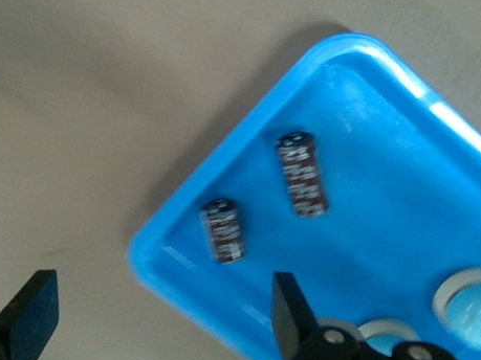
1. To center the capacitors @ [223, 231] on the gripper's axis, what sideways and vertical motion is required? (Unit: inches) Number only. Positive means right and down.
1.5, 0.9
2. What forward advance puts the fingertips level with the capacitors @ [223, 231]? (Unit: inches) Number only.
6.2
